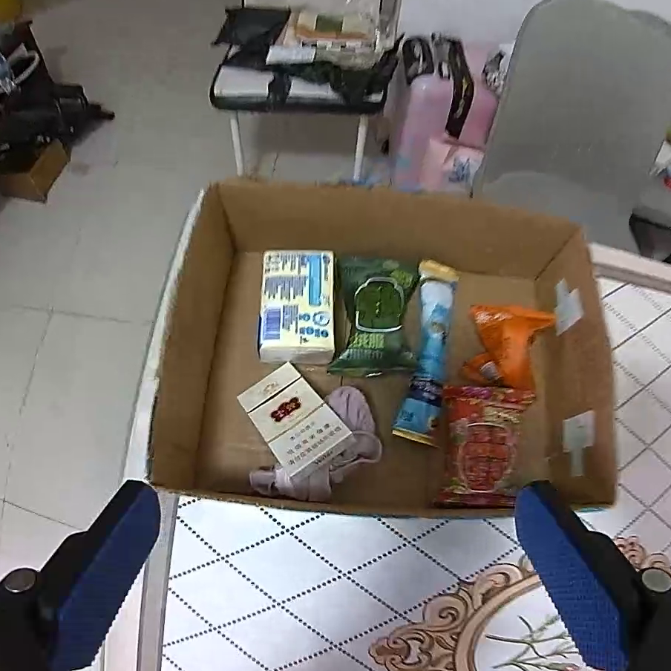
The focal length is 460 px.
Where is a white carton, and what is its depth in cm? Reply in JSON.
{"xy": [295, 427], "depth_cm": 34.9}
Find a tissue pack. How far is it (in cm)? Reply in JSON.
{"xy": [297, 306], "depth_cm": 38.3}
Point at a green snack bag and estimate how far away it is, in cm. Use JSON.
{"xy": [378, 316], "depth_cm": 38.9}
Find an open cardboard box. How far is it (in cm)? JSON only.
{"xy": [199, 361], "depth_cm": 37.5}
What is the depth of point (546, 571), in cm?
9.0
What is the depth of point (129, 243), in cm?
130.3
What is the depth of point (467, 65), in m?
0.948
